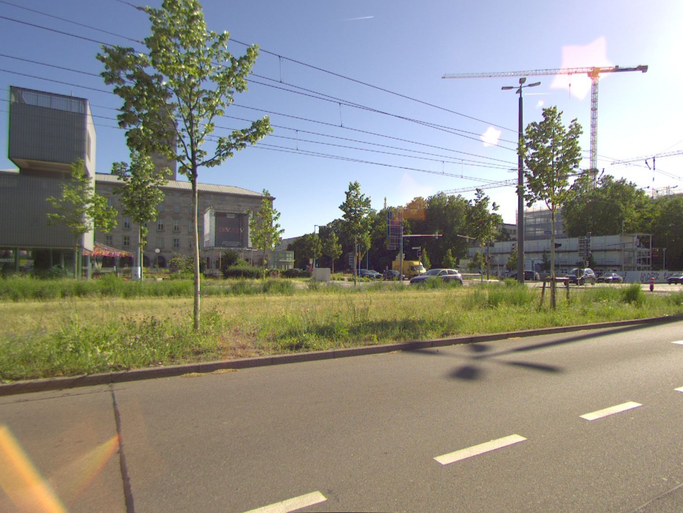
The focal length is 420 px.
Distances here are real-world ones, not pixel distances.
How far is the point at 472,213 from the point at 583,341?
20.2 metres

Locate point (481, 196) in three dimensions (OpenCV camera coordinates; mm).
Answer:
(9031, -3717, 26997)

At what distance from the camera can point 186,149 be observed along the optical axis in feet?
23.4

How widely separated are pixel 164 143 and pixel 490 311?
343 inches

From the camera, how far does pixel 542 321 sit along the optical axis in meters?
9.77

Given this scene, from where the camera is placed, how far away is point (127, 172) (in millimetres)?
16650

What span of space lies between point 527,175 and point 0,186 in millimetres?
33943

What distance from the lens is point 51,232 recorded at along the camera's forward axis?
1214 inches

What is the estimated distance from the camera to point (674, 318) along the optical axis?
11586 millimetres

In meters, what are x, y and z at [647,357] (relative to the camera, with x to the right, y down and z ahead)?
(4.97, 1.57, 6.79)

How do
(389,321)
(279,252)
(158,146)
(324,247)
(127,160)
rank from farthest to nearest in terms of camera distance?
1. (279,252)
2. (324,247)
3. (127,160)
4. (389,321)
5. (158,146)

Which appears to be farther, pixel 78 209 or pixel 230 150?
pixel 78 209

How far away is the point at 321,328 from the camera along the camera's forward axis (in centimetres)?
774

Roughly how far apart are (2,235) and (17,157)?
558cm

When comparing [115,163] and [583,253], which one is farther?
[583,253]

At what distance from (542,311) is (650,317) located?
346 cm

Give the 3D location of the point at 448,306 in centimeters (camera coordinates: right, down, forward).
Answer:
(287, 130, 1125)

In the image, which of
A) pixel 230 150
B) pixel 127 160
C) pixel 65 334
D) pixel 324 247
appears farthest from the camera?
pixel 324 247

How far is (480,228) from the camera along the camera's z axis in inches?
1072

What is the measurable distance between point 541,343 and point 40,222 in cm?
3442

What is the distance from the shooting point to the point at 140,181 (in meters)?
16.4

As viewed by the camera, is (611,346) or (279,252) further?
(279,252)

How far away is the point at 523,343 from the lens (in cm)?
763
